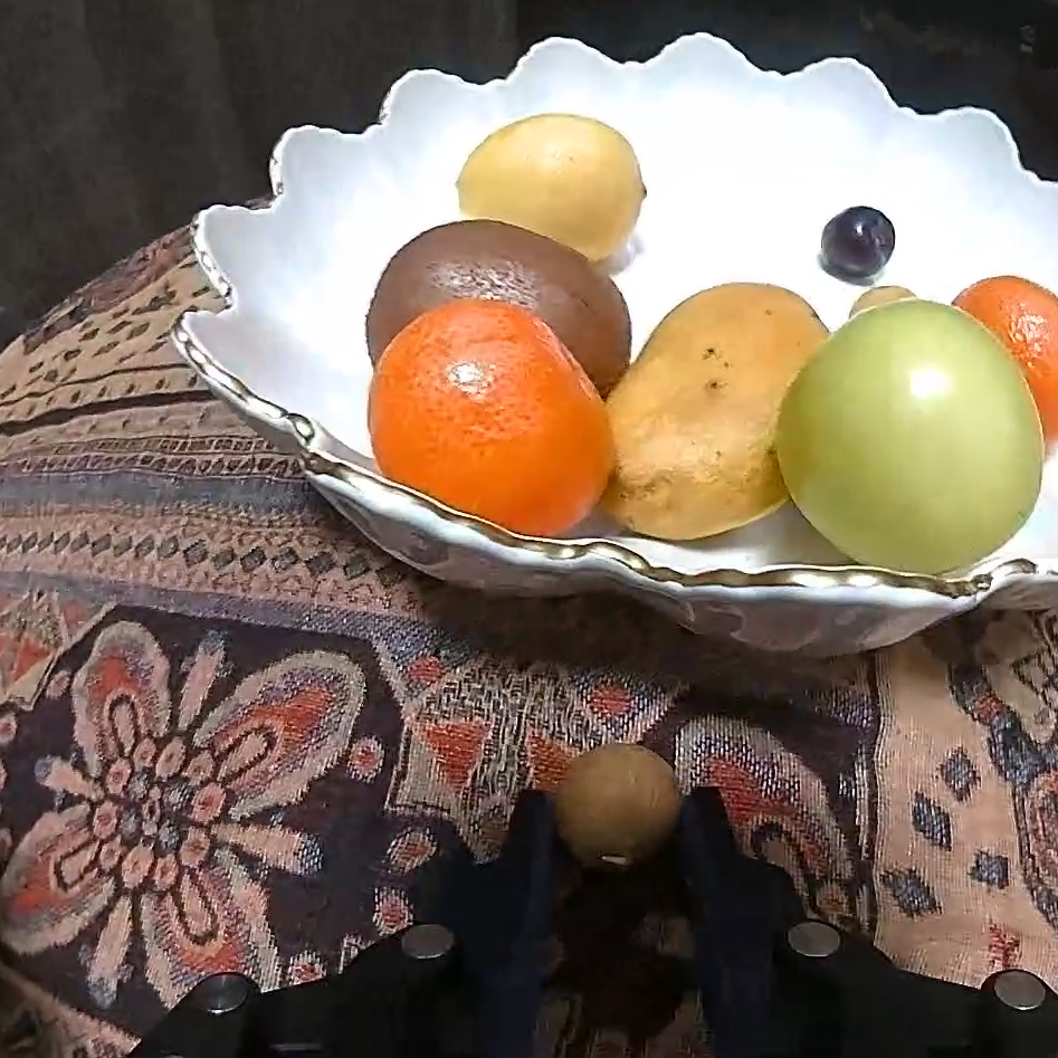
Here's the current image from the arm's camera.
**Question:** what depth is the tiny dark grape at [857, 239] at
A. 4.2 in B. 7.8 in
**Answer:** B.

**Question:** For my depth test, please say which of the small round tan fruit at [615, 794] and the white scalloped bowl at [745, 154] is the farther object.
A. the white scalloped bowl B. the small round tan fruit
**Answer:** A.

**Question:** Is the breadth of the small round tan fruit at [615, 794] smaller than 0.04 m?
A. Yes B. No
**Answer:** A.

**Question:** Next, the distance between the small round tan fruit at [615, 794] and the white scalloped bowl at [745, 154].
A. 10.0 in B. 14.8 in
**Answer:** A.

